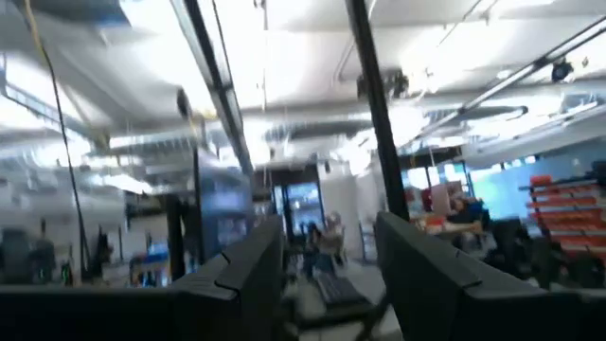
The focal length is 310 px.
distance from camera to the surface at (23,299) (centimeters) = 4
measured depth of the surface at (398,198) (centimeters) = 70
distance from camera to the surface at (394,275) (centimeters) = 9
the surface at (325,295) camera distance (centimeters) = 121
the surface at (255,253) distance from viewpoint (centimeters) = 7
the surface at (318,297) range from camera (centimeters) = 122
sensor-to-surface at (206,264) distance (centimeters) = 7
